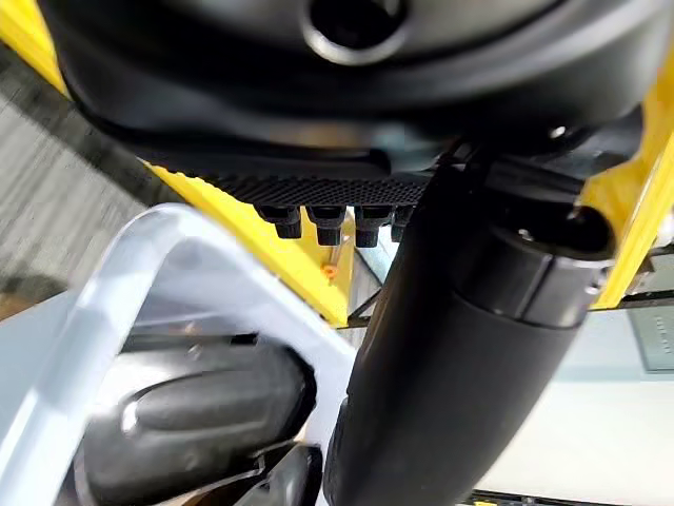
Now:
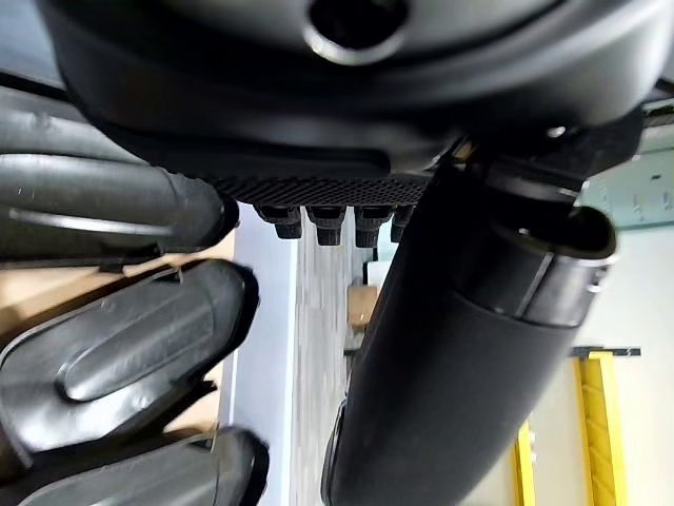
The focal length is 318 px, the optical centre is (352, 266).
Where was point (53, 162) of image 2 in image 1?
[185, 394]
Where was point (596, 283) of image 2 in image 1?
on the gripper
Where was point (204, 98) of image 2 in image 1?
on the gripper
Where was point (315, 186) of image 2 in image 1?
on the gripper
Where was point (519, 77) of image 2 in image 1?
on the gripper
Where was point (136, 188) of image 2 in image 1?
[238, 398]
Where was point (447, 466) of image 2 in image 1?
on the gripper
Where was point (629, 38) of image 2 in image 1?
on the gripper
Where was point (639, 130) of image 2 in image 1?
on the gripper
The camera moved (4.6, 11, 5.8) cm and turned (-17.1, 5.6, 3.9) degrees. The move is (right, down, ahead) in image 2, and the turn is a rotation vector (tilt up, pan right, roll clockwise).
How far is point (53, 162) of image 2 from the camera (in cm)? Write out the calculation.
Match in image 1: (185, 394)
Lens distortion: small
Without the rotation = (185, 394) rotated by (17.1, -5.6, -3.9) degrees = (164, 308)
Disparity in y = 308 - 162 = 146 px
Pixels from centre = 308 - 266 = 42 px
Depth = (focal length * move down - pixels from centre * move ahead) / disparity = (318 * 11 - 42 * 5.8) / 146 = (3498 - 243.6) / 146 = 3254.4 / 146 = 22.3 cm
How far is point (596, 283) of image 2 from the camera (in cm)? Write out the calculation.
Match in image 1: it moves with the camera, so can't triangulate
Depth ≈ 4.8 cm
